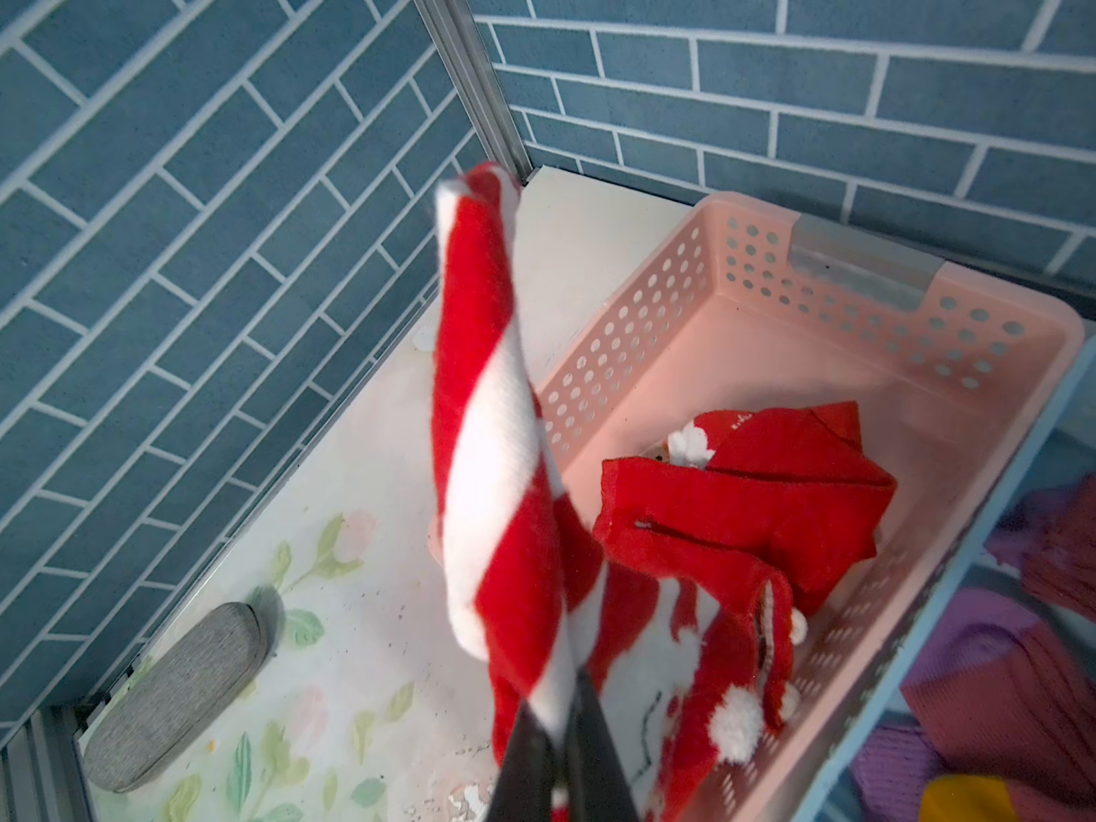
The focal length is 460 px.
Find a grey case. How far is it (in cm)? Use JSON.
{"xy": [182, 683], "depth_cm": 36.3}
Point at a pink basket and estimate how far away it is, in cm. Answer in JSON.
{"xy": [809, 285], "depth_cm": 30.7}
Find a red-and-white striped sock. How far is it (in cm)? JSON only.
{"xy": [488, 440], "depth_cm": 7.1}
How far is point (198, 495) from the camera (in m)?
0.470
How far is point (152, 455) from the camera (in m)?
0.423
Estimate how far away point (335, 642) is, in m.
0.372
